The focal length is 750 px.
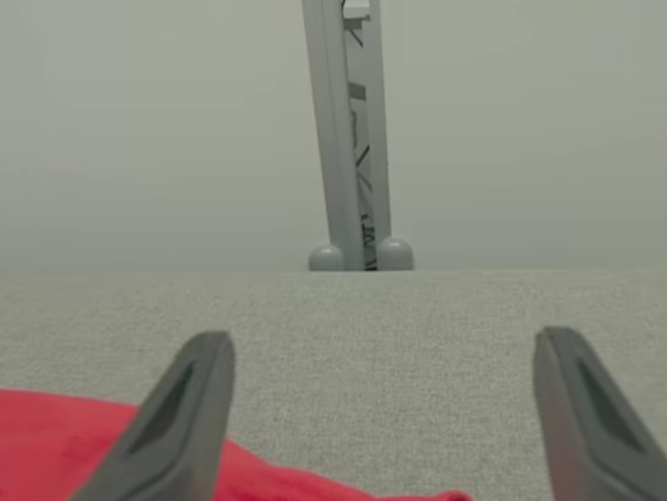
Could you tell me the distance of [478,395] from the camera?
0.353m

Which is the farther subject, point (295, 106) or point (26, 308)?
point (295, 106)

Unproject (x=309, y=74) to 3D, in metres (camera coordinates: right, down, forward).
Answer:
(-0.024, -0.167, 0.726)

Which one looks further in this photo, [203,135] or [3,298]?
[203,135]

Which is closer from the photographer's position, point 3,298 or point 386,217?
point 3,298

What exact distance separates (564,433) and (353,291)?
0.385 m

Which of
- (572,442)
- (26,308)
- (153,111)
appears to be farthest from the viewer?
(153,111)

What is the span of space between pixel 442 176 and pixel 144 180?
31.0cm

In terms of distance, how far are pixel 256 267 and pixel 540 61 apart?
36.6cm

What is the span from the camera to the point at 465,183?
768mm

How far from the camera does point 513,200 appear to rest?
2.519 feet

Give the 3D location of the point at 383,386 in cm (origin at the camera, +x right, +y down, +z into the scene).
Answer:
(2.4, 6.7, 36.6)

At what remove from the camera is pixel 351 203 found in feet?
2.597

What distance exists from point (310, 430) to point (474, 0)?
480mm

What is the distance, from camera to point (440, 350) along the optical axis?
1.289 ft

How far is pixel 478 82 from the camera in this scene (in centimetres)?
71.6

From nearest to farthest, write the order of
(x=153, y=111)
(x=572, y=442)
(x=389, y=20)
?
(x=572, y=442), (x=389, y=20), (x=153, y=111)

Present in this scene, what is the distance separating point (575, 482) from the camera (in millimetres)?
83

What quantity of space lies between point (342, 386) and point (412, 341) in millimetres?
55

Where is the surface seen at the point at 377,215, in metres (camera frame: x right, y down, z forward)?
(0.045, -0.037, 0.800)

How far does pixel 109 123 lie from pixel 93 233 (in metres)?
0.131

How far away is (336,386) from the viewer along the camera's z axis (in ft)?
1.210

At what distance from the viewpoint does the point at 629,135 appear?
0.718m
